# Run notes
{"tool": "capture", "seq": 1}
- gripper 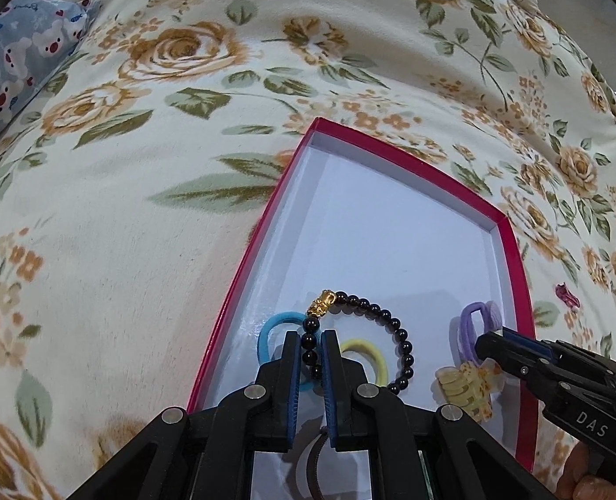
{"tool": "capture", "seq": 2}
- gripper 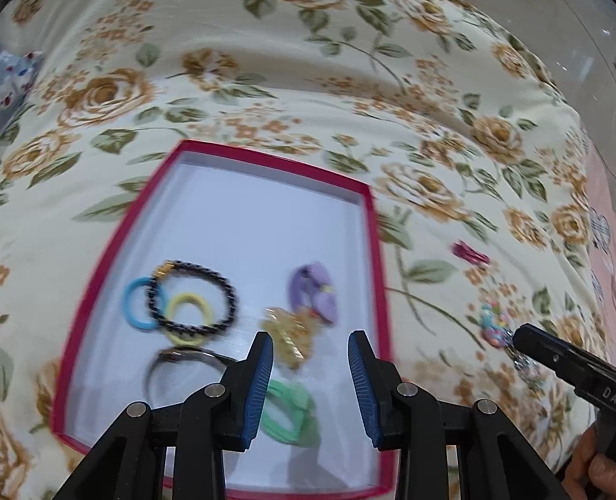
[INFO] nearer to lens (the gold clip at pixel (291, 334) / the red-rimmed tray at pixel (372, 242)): The gold clip
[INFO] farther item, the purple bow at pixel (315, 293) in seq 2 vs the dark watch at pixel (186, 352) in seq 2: The purple bow
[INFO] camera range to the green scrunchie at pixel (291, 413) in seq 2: 14.6 centimetres
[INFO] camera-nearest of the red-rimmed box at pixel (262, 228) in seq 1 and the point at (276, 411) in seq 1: The point at (276, 411) in seq 1
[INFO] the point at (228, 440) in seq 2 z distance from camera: 6.0 centimetres
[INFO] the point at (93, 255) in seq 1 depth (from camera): 13.9 centimetres
